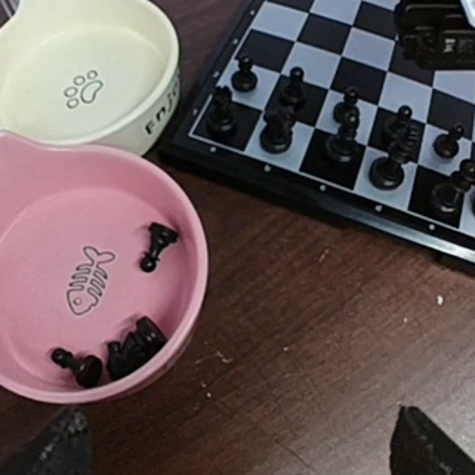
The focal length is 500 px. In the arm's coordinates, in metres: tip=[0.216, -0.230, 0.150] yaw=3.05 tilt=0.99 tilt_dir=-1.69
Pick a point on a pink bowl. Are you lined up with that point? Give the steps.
Pink bowl: at (51, 210)
Spot straight below the gripper: (229, 447)
Gap right in the image ≈ -0.099 m
Gap up in the image ≈ 0.116 m
Image right, in the arm's axes = (cos(yaw), sin(yaw)) = (cos(3.05), sin(3.05)) = (-0.996, 0.091)
Image up, in the arm's axes = (-sin(yaw), cos(yaw)) = (-0.091, -0.996)
Move = gap right × image right + gap up × image up = -0.099 × (-0.996, 0.091) + 0.116 × (-0.091, -0.996) = (0.088, -0.125) m
Goal = tip + move = (0.216, -0.230) + (0.088, -0.125) = (0.304, -0.355) m
Length of the move = √(0.088² + (-0.125)²) = 0.153 m
Lined up (within 0.02 m)? 0.153 ≥ 0.02, so no
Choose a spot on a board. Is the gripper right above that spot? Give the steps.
Board: at (317, 15)
Spot straight below the gripper: (229, 447)
Gap right in the image ≈ 0.057 m
Gap up in the image ≈ 0.269 m
Image right, in the arm's axes = (cos(yaw), sin(yaw)) = (cos(3.05), sin(3.05)) = (-0.996, 0.091)
Image up, in the arm's axes = (-sin(yaw), cos(yaw)) = (-0.091, -0.996)
Move = gap right × image right + gap up × image up = 0.057 × (-0.996, 0.091) + 0.269 × (-0.091, -0.996) = (-0.081, -0.263) m
Goal = tip + move = (0.216, -0.230) + (-0.081, -0.263) = (0.135, -0.493) m
Length of the move = √((-0.081)² + (-0.263)²) = 0.275 m
Lined up (within 0.02 m)? 0.275 ≥ 0.02, so no
